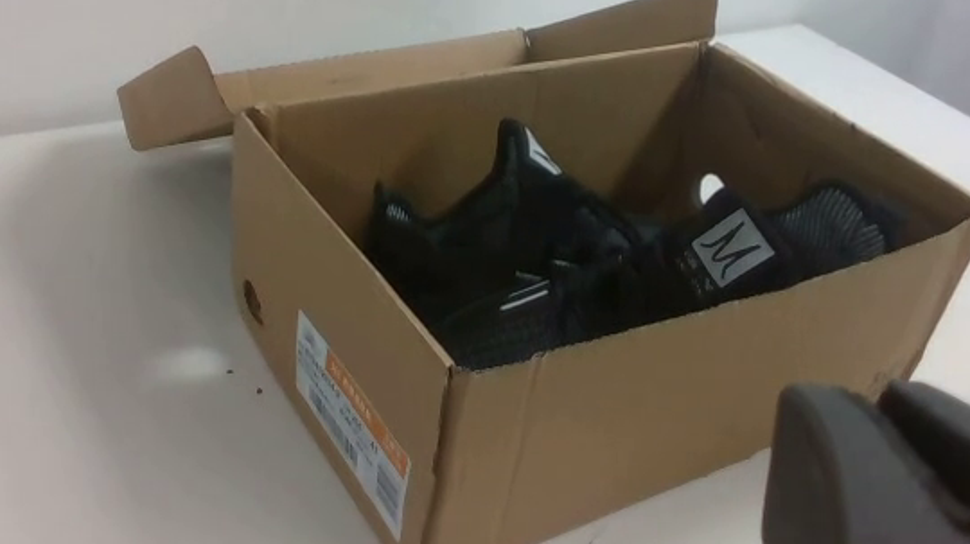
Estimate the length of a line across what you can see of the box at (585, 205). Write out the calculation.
Real size ≈ 34.0 cm
Edge pixels: (256, 340), (823, 109)
Size in the image = √((823 - 256)² + (340 - 109)²) = 612 px
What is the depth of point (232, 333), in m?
0.597
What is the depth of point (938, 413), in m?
0.102
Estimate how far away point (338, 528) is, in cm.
49.1
